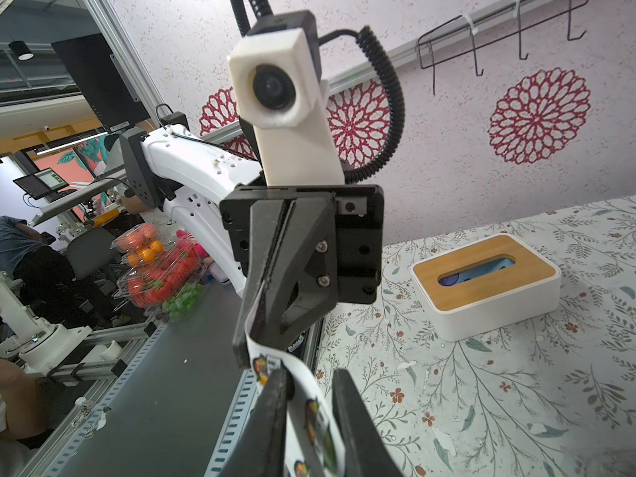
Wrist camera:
With the sheet at column 317, row 417 set to zero depth, pixel column 173, row 451 sits at 360mm.
Seen from the camera, the wooden lid at column 485, row 280 lies at a depth of 416mm.
The camera's distance to pixel column 331, row 349 comes out to 487mm.
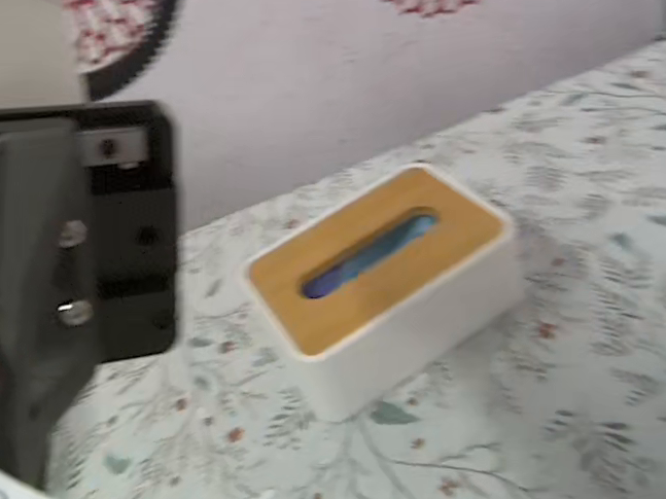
Seen from the camera, pixel column 24, row 337 lies at a depth of 128mm.
The camera's distance to the wooden lid at column 384, row 272 comes out to 498mm.
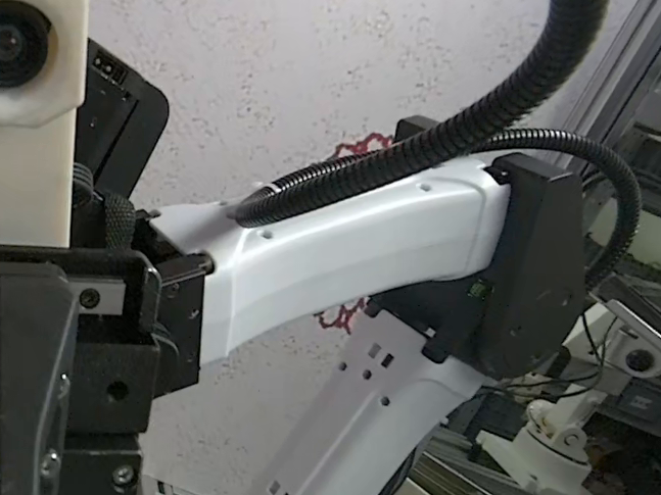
Seen from the camera, pixel column 69, row 334 lies at a depth of 137mm.
The camera's distance to pixel column 488, row 202 comes out to 399mm.
